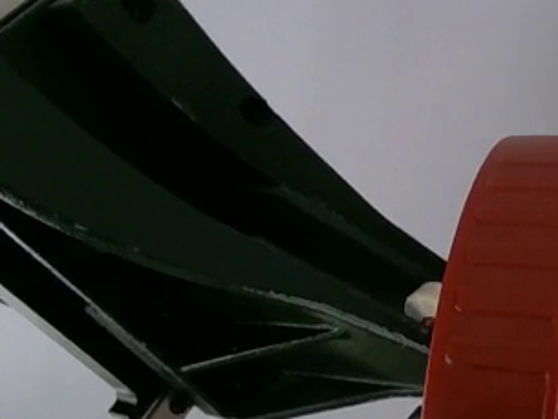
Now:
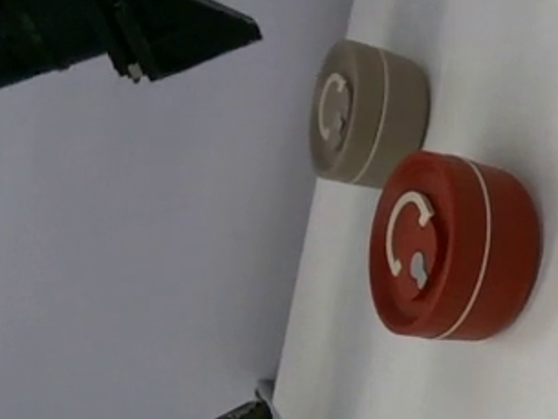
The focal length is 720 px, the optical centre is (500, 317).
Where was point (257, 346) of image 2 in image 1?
hidden
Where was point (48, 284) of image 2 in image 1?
hidden
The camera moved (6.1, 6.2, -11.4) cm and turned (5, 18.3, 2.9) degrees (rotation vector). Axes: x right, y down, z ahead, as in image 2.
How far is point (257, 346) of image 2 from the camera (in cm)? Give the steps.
Same point in image 1: hidden, so can't triangulate
Estimated depth ≈ 92.3 cm
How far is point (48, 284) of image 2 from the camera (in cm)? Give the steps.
Same point in image 1: hidden, so can't triangulate
Estimated depth ≈ 78.4 cm
